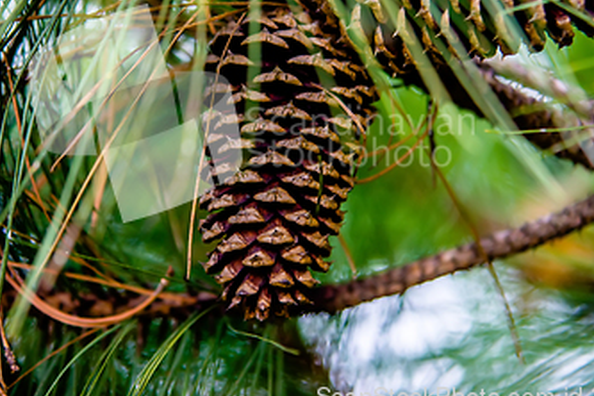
Tell me the actual length of the pine cone at (282, 156). -> About 10.8 cm.
Find the depth of the pine cone at (282, 156). -> About 22.7 cm.
